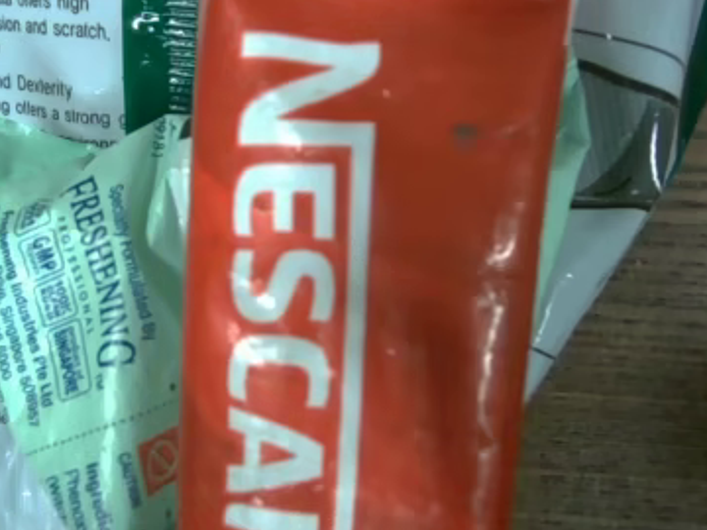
> After a horizontal mirror of the image, is the packet at 387,24 found to the right or left of the green wipes pack at 46,216?
left
> If this image were split down the middle into two tiles, which tile would hold the green wipes pack at 46,216, left or right?
left
> If the robot must leave behind whichever item appears nearer the bottom of the photo, which of the green wipes pack at 46,216 or the packet at 387,24 does it take?
the packet
